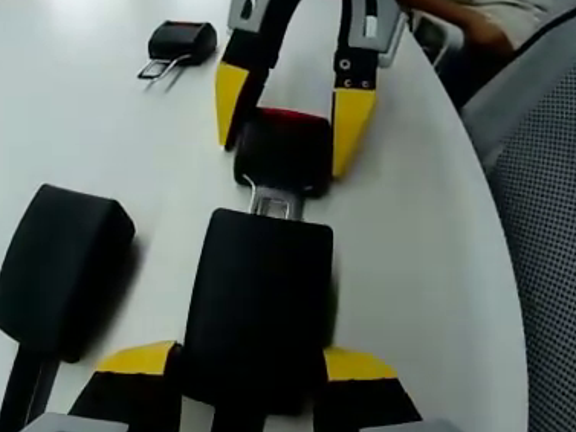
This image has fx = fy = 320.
(1) Depth of pixel x=141, y=190 from the viewer?
Solution: 166mm.
(2) Tell me how far it is between pixel x=309, y=20 and pixel x=67, y=139.
Solution: 290mm.
(3) Report the depth value at pixel x=309, y=20.
Solution: 326mm.
(4) dist pixel x=466, y=426 to pixel x=141, y=190?
Solution: 212mm.
(5) Please report the distance between the lens and pixel x=420, y=112.
Solution: 241mm.
(6) Tell which is farther away: pixel x=67, y=139 or pixel x=471, y=299.
Solution: Pixel x=67, y=139.
(7) Checking: how far is pixel x=466, y=426 from my camera right now?
Solution: 112mm.
(8) Would you say pixel x=179, y=347 lies more than 70mm from where the camera is? Yes or no?
Solution: Yes.
